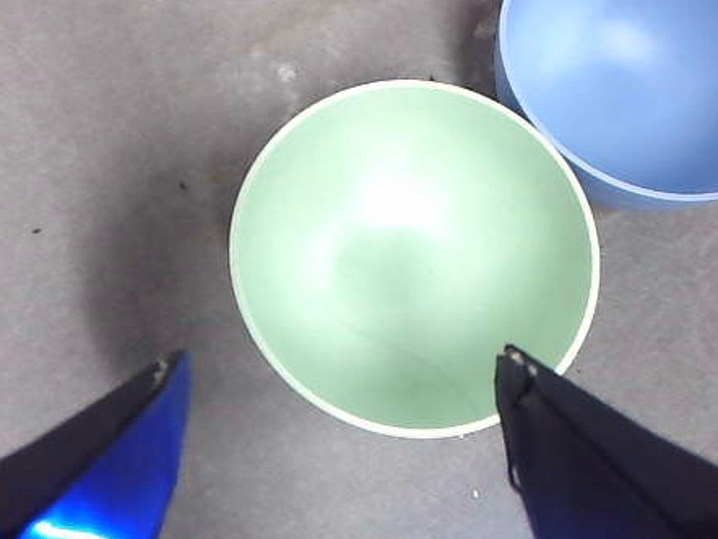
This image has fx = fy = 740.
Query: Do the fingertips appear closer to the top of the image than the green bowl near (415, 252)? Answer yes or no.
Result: no
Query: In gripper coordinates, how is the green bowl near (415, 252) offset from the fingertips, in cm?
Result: right 3.5 centimetres; down 7.1 centimetres; forward 22.5 centimetres
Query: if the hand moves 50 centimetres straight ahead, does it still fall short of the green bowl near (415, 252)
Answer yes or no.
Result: no
